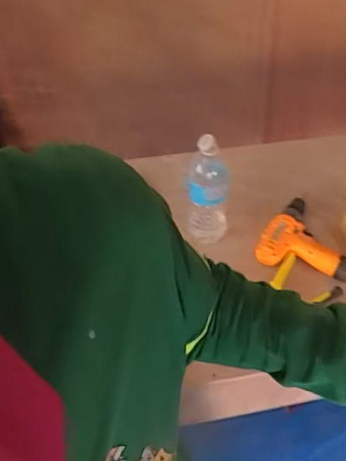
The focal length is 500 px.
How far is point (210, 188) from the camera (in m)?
0.967
